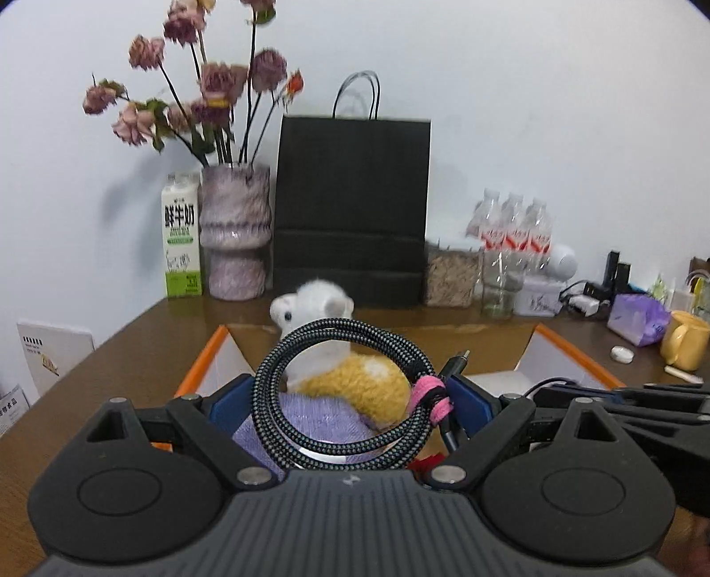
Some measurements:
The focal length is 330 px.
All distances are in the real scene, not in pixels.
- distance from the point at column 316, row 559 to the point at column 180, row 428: 0.058 meters.
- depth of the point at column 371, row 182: 0.524 meters.
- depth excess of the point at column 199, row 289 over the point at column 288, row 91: 0.206 meters.
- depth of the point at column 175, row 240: 0.549 meters.
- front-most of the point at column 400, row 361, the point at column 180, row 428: The point at column 180, row 428.
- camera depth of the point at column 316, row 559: 0.038 meters.
